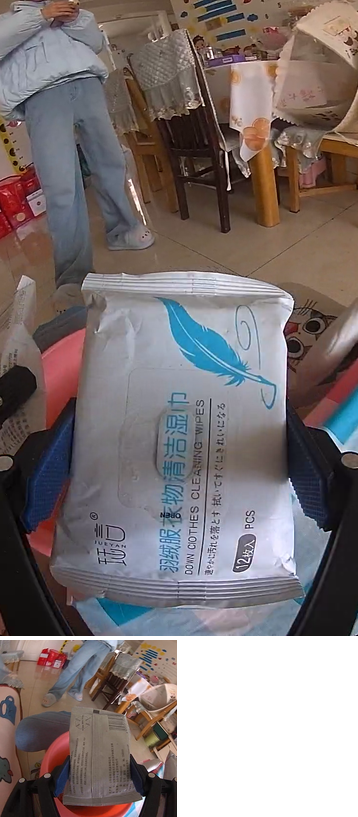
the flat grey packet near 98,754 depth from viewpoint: 10.4 cm
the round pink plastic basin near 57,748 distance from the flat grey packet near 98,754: 11.1 cm
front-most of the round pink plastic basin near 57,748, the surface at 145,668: The round pink plastic basin near 57,748
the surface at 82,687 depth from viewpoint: 123.1 cm
